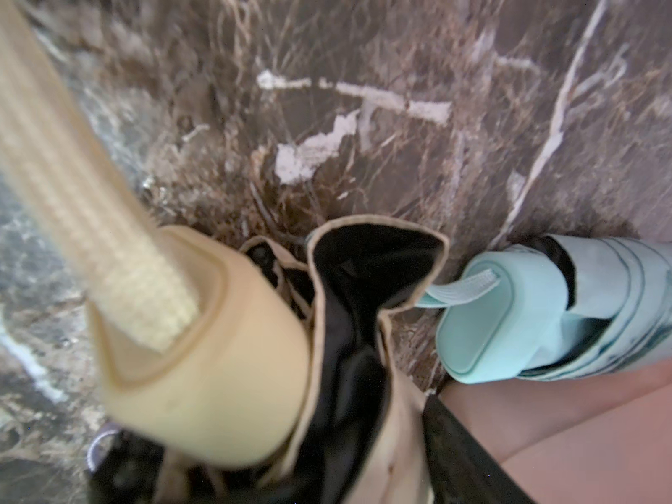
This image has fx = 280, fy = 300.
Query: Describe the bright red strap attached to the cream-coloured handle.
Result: The strap on the cream-coloured handle is not red; it is a pale cream or yellow colour.
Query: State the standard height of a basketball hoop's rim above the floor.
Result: A standard basketball rim is 10 feet, or about 3.05 metres, above the floor.
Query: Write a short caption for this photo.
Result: Folded umbrellas on marbled stone
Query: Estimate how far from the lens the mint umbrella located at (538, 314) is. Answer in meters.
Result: approximately 0.103 m
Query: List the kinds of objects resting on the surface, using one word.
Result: Umbrellas
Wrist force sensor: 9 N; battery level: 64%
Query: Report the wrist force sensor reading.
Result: 9 N
